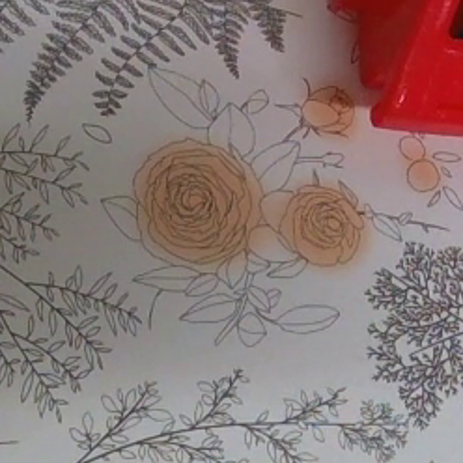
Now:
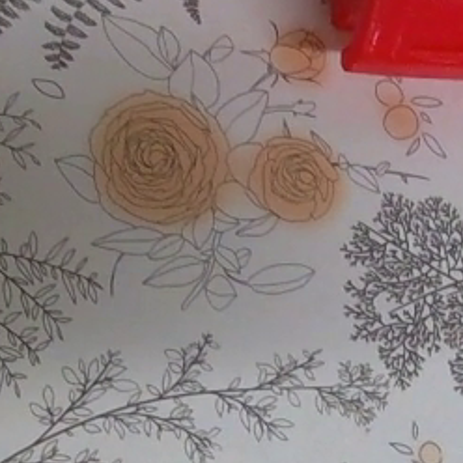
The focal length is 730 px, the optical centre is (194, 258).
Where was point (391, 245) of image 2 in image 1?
[412, 291]
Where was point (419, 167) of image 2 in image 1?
[439, 218]
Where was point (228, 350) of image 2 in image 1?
[257, 384]
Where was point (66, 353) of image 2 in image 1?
[105, 382]
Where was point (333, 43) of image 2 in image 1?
[361, 100]
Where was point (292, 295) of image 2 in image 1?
[318, 335]
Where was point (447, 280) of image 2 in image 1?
out of view
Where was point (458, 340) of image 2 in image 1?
out of view
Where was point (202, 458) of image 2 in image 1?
out of view
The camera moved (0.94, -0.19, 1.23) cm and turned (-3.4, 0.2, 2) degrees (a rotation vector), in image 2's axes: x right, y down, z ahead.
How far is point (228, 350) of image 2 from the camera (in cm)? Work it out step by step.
In image 1: (257, 384)
Lens distortion: small
With the camera's turn undone = (257, 384) rotated by (3.4, -0.2, -2) degrees = (257, 338)
Shift in x = 257 − 228 = 29 px
Pixels from centre = 257 − 194 = 63 px
Depth = (focal length × move right − pixels from centre × move ahead) / shift = (730 × 0.94 − 63 × 1.23) / 29 = (686.2 − 77.49) / 29 = 608.71 / 29 = 21.0 cm
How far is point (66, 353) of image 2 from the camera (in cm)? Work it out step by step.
In image 1: (105, 382)
Lens distortion: small
With the camera's turn undone = (105, 382) rotated by (3.4, -0.2, -2) degrees = (107, 341)
Shift in x = 107 − 66 = 41 px
Pixels from centre = 107 − 194 = -87 px
Depth = (focal length × move right − pixels from centre × move ahead) / shift = (730 × 0.94 − (-87) × 1.23) / 41 = (686.2 − (-107.01)) / 41 = 793.21 / 41 = 19.3 cm
